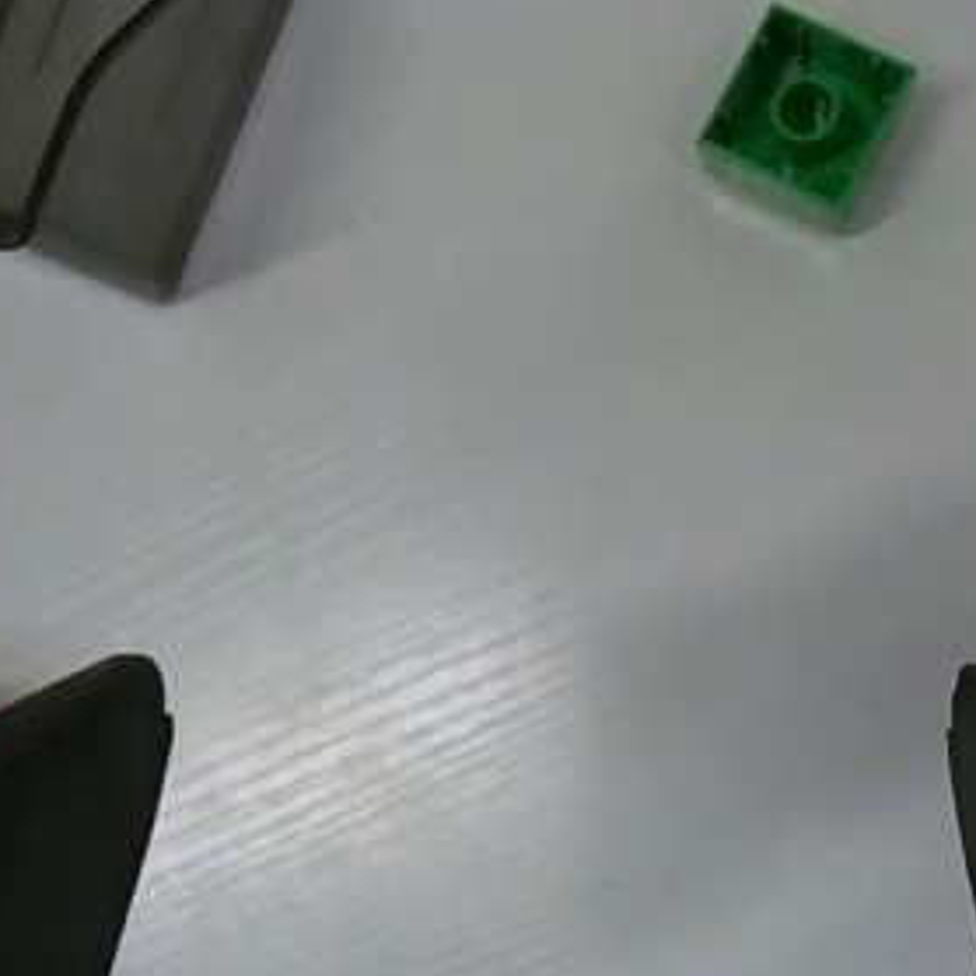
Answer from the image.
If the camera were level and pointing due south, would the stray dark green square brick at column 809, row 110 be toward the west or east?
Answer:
West.
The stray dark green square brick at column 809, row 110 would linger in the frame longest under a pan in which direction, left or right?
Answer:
Right.
